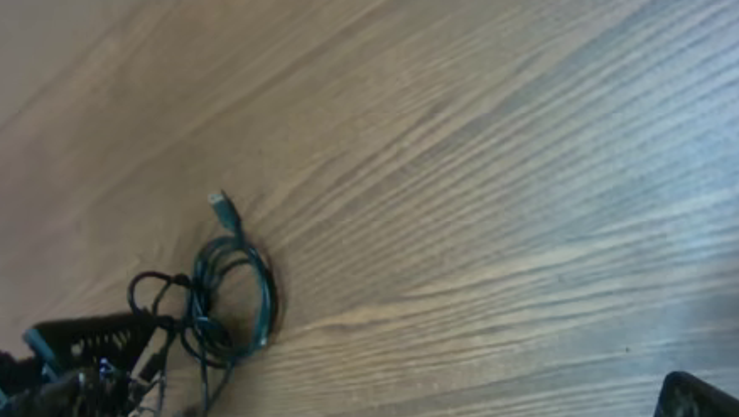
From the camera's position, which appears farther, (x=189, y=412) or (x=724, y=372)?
(x=189, y=412)

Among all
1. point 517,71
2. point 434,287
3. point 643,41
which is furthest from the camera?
point 434,287

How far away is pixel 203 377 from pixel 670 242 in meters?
0.41

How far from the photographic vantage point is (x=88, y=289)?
62.4 centimetres

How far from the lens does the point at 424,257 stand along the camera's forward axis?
39.0 cm

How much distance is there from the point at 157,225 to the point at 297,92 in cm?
21.5

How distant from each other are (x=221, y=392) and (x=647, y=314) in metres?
0.37

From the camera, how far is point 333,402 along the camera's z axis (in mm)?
431

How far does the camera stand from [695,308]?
0.29 m

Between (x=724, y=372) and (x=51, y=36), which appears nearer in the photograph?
(x=724, y=372)

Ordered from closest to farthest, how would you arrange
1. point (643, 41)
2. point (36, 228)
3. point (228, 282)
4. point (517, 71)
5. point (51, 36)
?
point (643, 41) → point (517, 71) → point (228, 282) → point (51, 36) → point (36, 228)

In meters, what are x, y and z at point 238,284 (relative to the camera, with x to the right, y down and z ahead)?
(-0.115, 0.067, 0.493)

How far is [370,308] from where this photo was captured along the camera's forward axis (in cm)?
41.4

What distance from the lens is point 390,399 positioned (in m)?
0.40

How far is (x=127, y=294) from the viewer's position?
578 millimetres

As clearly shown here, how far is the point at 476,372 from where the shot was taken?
366mm

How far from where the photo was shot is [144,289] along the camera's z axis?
567 mm

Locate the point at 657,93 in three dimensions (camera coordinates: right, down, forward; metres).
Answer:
(0.167, -0.066, 0.308)

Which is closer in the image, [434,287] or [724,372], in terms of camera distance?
[724,372]

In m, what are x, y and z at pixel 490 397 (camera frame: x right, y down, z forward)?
(0.080, 0.125, 0.360)

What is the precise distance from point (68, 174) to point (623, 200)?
2.000 feet

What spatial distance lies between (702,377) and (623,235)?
87mm

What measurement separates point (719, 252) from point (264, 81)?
0.37 metres
